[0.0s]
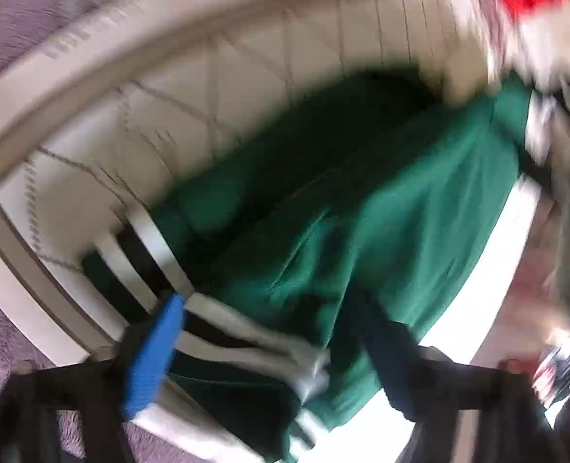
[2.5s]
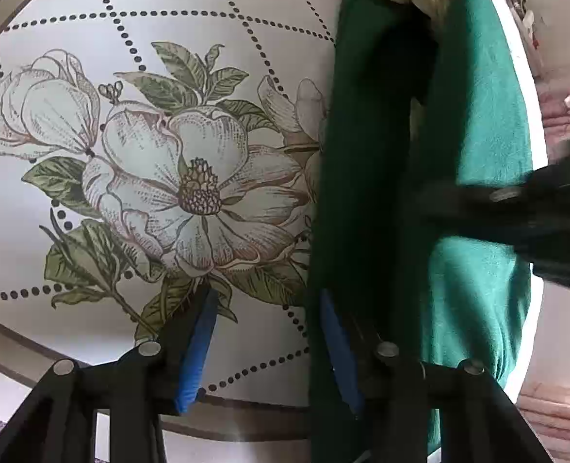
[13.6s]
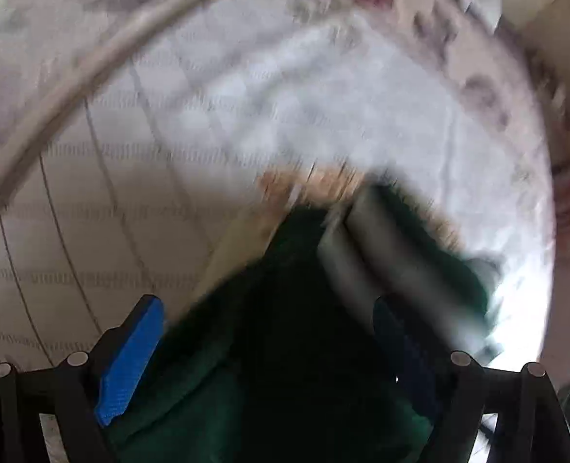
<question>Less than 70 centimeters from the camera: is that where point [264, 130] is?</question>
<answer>Yes.</answer>
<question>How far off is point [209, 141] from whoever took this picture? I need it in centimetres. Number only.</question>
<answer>25.3</answer>
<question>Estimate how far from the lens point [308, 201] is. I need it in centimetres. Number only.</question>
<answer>27.3</answer>
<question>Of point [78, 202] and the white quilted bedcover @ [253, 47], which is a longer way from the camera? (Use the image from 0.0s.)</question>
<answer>white quilted bedcover @ [253, 47]</answer>
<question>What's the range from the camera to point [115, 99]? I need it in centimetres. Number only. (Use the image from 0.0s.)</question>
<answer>9.7</answer>
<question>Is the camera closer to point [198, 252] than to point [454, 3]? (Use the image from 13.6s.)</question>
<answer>Yes.</answer>
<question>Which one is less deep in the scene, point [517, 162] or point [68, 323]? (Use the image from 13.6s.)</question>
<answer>point [68, 323]</answer>
